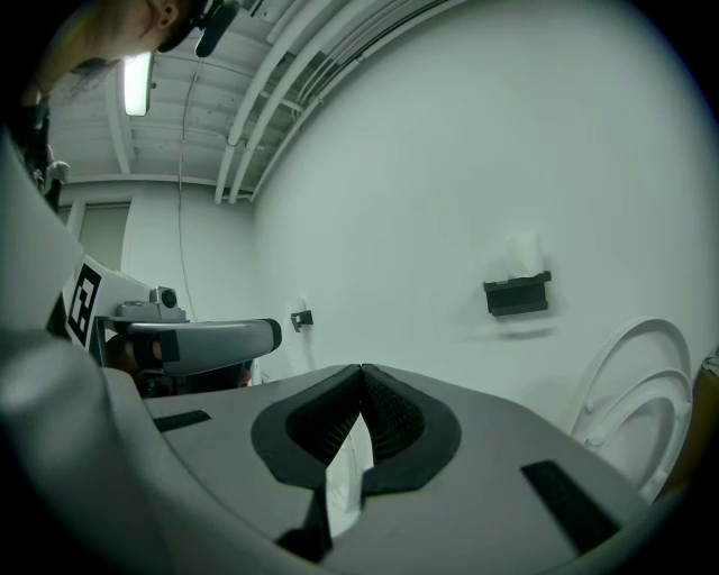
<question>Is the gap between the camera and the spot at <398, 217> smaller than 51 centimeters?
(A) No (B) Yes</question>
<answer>A</answer>
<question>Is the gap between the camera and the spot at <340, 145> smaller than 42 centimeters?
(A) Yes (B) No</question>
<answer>B</answer>
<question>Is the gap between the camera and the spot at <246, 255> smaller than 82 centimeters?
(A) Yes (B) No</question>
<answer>B</answer>
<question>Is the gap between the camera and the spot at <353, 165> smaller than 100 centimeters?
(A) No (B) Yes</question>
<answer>B</answer>
